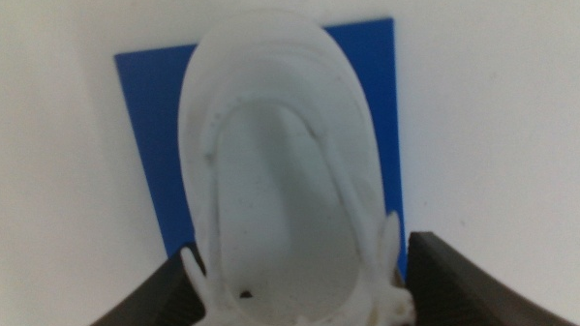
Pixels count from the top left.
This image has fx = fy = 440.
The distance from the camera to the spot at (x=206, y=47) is 151 millimeters.
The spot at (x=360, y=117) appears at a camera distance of 143 millimeters.
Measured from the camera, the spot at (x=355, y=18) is 140 millimeters away.
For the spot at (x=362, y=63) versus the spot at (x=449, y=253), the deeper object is the spot at (x=362, y=63).
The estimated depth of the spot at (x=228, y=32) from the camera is 147 millimeters.
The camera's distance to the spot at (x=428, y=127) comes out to 147 millimeters.
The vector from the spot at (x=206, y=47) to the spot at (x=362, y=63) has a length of 53 millimeters.
